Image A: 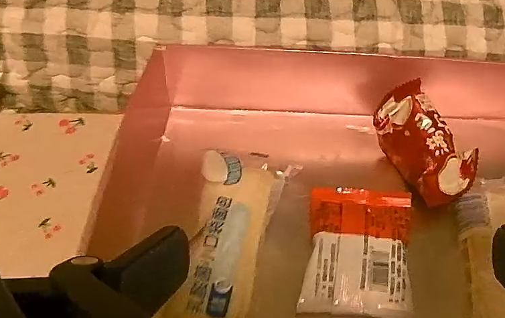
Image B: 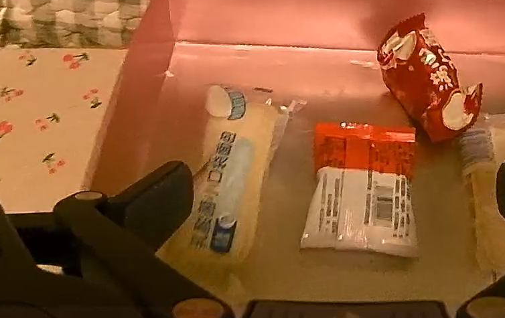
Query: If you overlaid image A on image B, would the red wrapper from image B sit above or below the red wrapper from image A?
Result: above
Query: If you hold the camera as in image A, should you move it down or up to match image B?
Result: down
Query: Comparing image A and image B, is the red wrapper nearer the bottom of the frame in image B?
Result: no
